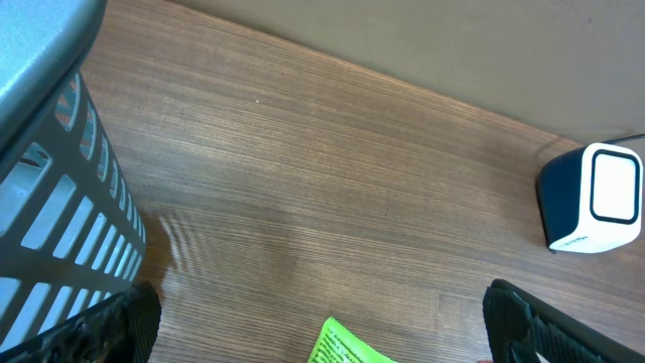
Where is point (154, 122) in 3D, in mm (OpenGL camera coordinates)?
(-187, 67, -362)

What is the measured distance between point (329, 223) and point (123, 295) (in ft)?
0.950

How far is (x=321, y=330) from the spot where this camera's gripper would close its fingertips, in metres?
0.251

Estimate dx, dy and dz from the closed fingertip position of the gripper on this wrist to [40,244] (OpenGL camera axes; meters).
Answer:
(-0.110, 0.009, -0.032)

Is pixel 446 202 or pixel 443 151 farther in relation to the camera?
pixel 443 151

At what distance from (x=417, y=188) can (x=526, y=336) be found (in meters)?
0.340

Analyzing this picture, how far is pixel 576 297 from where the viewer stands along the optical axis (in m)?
0.400

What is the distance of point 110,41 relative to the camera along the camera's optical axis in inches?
15.26

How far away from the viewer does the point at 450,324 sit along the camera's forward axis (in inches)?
13.86

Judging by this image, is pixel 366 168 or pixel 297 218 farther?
pixel 366 168

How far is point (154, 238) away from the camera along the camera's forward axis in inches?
12.48

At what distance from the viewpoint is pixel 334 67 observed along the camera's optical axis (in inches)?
17.71

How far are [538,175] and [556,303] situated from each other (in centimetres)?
16.8

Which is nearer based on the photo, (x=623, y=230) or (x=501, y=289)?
(x=501, y=289)

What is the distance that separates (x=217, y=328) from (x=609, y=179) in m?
0.459

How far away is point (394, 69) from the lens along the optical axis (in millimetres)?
459

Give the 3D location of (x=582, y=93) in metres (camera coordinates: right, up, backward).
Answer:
(0.343, 0.118, -0.429)

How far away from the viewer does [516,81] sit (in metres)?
0.434

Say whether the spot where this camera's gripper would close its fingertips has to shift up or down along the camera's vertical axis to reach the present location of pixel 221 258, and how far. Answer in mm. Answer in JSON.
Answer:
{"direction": "down", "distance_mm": 42}

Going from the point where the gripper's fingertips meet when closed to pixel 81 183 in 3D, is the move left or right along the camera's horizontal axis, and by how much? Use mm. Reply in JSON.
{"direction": "left", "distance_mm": 110}

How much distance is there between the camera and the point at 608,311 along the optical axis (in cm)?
40.3

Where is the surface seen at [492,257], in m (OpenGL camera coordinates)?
(0.205, -0.091, -0.394)

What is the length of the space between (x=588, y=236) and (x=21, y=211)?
1.608 feet

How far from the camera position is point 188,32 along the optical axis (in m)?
0.418

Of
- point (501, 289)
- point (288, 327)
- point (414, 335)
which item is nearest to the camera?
point (501, 289)

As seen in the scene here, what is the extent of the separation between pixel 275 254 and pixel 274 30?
11.77 inches

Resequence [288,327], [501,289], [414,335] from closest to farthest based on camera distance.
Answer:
[501,289]
[288,327]
[414,335]
